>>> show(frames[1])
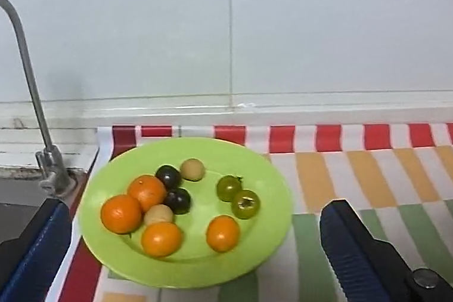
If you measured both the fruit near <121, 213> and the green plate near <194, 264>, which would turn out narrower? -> The fruit
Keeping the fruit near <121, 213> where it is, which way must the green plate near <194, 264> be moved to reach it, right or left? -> Left
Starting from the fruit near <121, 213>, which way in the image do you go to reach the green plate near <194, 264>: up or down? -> Down
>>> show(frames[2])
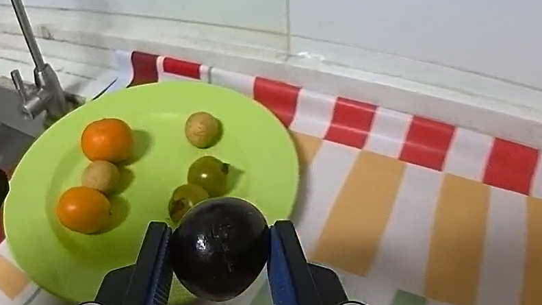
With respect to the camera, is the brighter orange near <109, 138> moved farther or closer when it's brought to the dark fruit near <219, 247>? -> Closer
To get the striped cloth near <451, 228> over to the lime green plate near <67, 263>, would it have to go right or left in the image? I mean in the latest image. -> Left
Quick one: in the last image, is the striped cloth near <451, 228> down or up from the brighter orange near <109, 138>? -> Down
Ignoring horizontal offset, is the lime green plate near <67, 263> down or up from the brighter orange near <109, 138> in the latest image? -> Down
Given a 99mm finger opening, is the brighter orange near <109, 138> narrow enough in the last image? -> Yes
